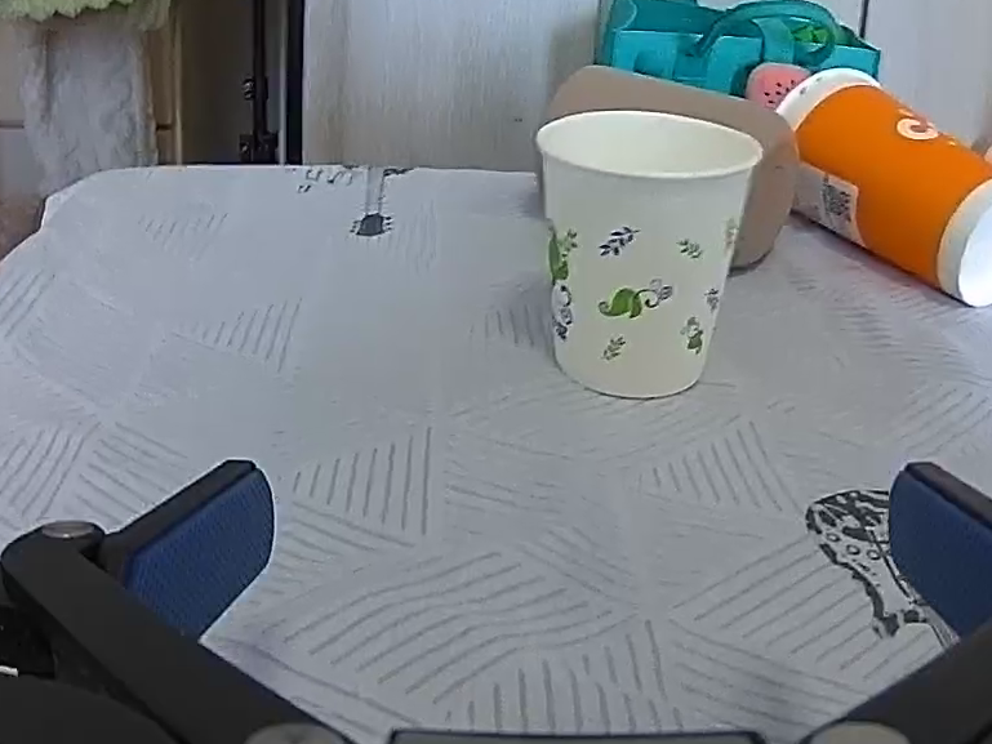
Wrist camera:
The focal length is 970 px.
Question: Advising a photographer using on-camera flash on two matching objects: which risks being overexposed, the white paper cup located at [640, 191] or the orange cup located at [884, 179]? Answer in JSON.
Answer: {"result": "the white paper cup"}

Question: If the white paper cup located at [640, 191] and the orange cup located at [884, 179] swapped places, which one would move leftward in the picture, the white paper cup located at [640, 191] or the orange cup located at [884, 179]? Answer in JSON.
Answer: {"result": "the orange cup"}

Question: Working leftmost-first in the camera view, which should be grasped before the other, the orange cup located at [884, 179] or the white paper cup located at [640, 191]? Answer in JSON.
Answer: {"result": "the white paper cup"}

